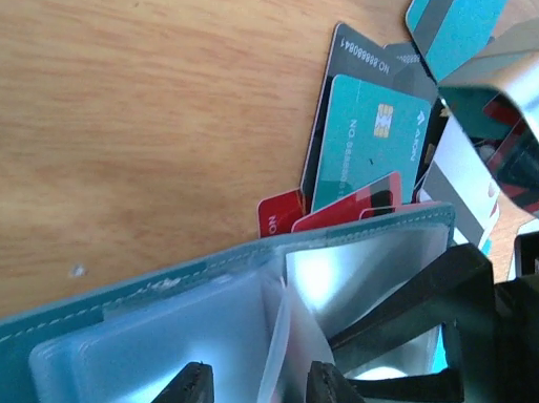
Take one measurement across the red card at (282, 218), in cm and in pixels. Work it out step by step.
Physical size ≈ 1.3 cm
Edges: (277, 195), (285, 233)
Size in pixels = √((285 − 277)² + (233 − 195)²) = 39 px
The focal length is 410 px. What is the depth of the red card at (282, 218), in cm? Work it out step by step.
Depth = focal length × physical size ÷ size in pixels = 410 × 1.3 ÷ 39 = 13.7 cm
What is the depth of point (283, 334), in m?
0.105
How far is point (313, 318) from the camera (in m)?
0.134
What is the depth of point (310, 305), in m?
0.137
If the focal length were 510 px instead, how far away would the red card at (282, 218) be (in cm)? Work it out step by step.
Depth = focal length × physical size ÷ size in pixels = 510 × 1.3 ÷ 39 = 17.0 cm
